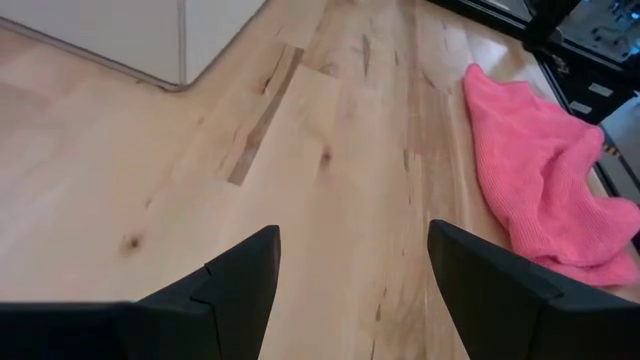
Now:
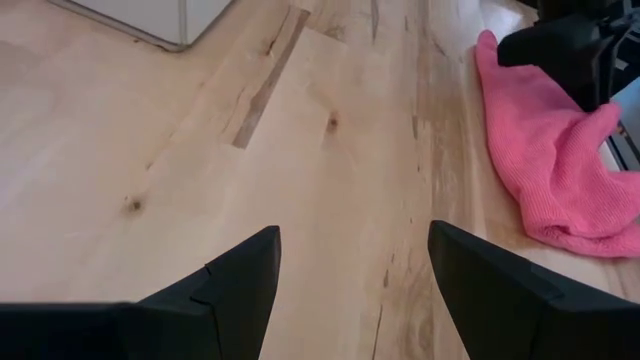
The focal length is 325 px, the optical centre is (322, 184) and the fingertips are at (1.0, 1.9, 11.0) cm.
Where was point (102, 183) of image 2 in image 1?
[102, 222]
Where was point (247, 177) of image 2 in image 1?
[242, 213]
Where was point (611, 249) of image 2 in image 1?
[602, 277]
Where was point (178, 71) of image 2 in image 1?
[177, 110]
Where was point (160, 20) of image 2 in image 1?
[160, 63]
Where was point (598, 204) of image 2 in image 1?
[587, 232]
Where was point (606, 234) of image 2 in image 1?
[596, 262]
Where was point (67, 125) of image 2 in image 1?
[69, 165]
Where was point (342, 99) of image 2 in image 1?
[336, 134]
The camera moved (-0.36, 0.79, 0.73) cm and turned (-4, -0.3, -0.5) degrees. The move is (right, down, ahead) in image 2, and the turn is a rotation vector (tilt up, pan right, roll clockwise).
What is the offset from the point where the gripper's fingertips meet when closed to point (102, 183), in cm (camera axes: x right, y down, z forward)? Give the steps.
Match in image 1: (102, 222)
Lens distortion: small
With the camera's turn undone = (102, 222) rotated by (4, 0.3, 0.5) degrees = (105, 197)
Shift in y = 197 - 183 = 14 px
Pixels from centre = 197 - 184 = 13 px
Depth = (focal length * move down - pixels from centre * move ahead) / shift = (325 * 0.79 - 13 * 0.73) / 14 = (256.75 - 9.49) / 14 = 247.26 / 14 = 17.7 cm
Right of the camera = (x - centre x) * depth / focal length = (102 - 322) * 17.7 / 325 = -12.0 cm
Down from the camera = (y - centre y) * depth / focal length = (183 - 184) * 17.7 / 325 = -0.1 cm
Offset = (right, down, depth) - fingertips = (-12.0, -0.1, 17.7) - (1.0, 1.9, 11.0) = (-13.0, -2.0, 6.7) cm
Between the fingers? no
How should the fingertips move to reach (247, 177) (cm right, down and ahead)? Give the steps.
Match in image 1: (242, 213)
Lens distortion: small
With the camera's turn undone = (242, 213) rotated by (4, 0.3, 0.5) degrees = (244, 190)
Shift in y = 190 - 177 = 13 px
Pixels from centre = 190 - 184 = 6 px
Depth = (focal length * move down - pixels from centre * move ahead) / shift = (325 * 0.79 - 6 * 0.73) / 13 = (256.75 - 4.38) / 13 = 252.37 / 13 = 19.4 cm
Right of the camera = (x - centre x) * depth / focal length = (247 - 322) * 19.4 / 325 = -4.5 cm
Down from the camera = (y - centre y) * depth / focal length = (177 - 184) * 19.4 / 325 = -0.4 cm
Offset = (right, down, depth) - fingertips = (-4.5, -0.4, 19.4) - (1.0, 1.9, 11.0) = (-5.5, -2.3, 8.4) cm
Between the fingers? no
